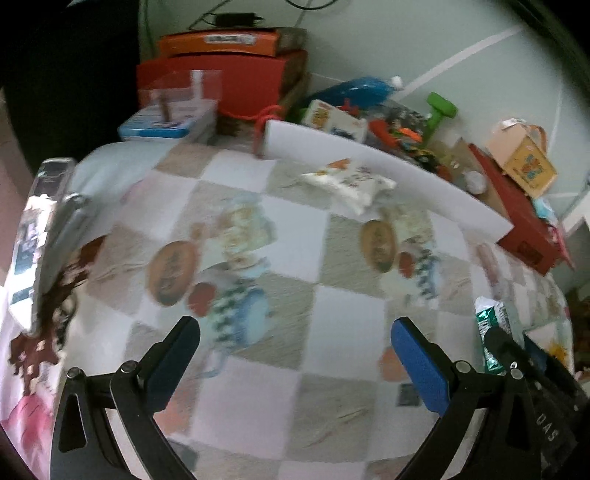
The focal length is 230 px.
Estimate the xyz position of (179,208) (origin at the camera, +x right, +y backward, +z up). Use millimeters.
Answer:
(-99, -175, 39)

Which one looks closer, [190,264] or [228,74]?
[190,264]

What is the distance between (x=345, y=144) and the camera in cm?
22.9

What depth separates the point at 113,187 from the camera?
0.185 m

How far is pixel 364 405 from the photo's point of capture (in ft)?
0.429

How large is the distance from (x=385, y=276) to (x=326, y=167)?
0.114 metres

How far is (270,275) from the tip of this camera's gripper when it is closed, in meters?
0.044

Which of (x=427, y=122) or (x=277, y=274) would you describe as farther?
(x=427, y=122)

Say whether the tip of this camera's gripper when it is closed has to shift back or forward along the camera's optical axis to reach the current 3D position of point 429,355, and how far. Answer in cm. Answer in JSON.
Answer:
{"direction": "back", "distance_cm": 5.9}

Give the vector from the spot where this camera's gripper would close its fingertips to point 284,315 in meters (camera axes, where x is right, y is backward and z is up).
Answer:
(-0.006, -0.024, -0.008)

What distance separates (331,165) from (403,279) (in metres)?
0.126

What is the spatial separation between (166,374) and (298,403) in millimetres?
93

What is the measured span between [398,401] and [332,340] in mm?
75

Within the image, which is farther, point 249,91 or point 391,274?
point 249,91

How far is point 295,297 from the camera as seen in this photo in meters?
0.163

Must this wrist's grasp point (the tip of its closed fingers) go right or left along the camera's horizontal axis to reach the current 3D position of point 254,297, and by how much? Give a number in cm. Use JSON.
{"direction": "left", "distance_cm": 2.7}

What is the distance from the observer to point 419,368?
0.075 m

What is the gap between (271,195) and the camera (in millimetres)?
196

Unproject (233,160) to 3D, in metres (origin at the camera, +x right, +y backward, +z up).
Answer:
(-0.061, -0.209, 0.094)

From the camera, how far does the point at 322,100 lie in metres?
0.388

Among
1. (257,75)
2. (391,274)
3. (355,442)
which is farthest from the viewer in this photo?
(257,75)

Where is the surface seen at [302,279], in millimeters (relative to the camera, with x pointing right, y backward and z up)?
(6, -169, -19)

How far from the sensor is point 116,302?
0.130 meters

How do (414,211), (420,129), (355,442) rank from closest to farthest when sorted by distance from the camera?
1. (355,442)
2. (414,211)
3. (420,129)

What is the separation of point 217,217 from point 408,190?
0.730ft

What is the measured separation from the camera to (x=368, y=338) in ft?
0.516

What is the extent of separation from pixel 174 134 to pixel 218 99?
0.114 m
